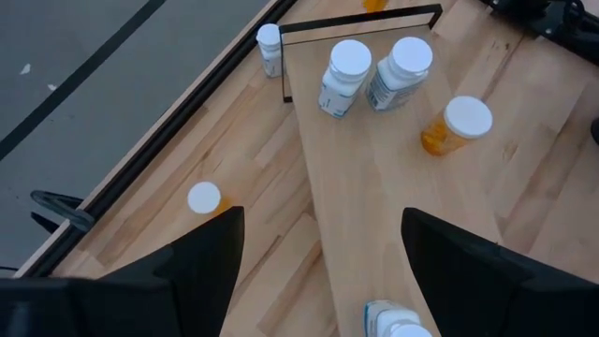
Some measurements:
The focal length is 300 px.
Assess: is the white cap at (202,197) too wide for a finger spread of 3cm? Format: JSON
=> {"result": true}
In the picture, would the white bottle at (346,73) be moved right or left to get to the white cap at (202,197)? Format: JSON
=> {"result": "left"}
would the white cap at (202,197) travel farther from the camera or closer to it on its way to the white bottle? Format: JSON
=> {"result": "closer"}
For grasp planning: is the width of the white bottle less than 5.8cm? Format: JSON
=> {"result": true}
In the image, should the white cap at (202,197) move up or down to reach the white bottle? Format: JSON
=> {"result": "up"}
